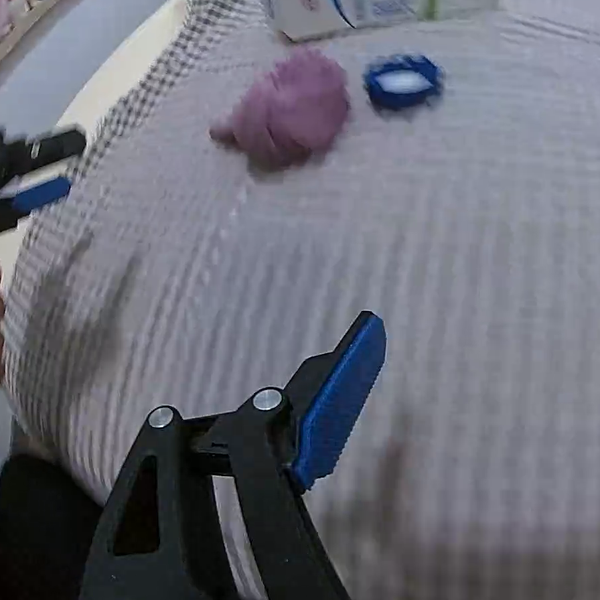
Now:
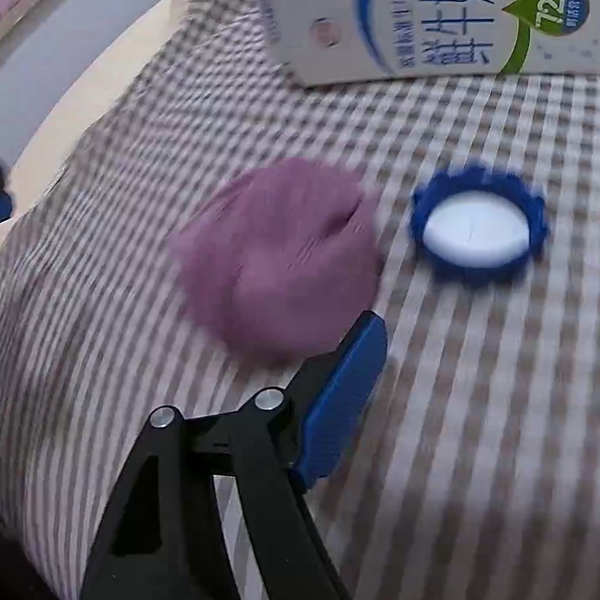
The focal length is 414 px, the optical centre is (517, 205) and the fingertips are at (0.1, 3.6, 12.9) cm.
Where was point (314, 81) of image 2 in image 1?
[300, 35]
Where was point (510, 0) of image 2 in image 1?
out of view
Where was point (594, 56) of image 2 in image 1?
out of view
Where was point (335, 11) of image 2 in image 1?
out of view
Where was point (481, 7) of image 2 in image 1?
out of view
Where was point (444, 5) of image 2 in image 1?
out of view
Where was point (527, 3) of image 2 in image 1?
out of view
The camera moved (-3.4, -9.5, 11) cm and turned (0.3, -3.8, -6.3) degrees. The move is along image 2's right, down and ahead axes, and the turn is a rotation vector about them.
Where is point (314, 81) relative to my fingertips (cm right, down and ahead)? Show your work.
In image 1: (300, 35)
Lens distortion: too large to triangulate
Depth by eye ≈ 21.8 cm
Right of the camera ≈ -12.2 cm
Down from the camera ≈ -7.4 cm
Offset = (right, down, depth) − fingertips = (-12.2, -7.4, 21.8) − (0.1, 3.6, 12.9) = (-12.3, -11.0, 8.9) cm
Between the fingers? no
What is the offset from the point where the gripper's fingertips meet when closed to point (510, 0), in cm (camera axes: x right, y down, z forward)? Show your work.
In image 1: out of view, so can't triangulate
Depth by eye ≈ 19.5 cm
Right of the camera ≈ -0.4 cm
Down from the camera ≈ -10.6 cm
Offset = (right, down, depth) − fingertips = (-0.4, -10.6, 19.5) − (0.1, 3.6, 12.9) = (-0.5, -14.2, 6.6) cm
Between the fingers? no
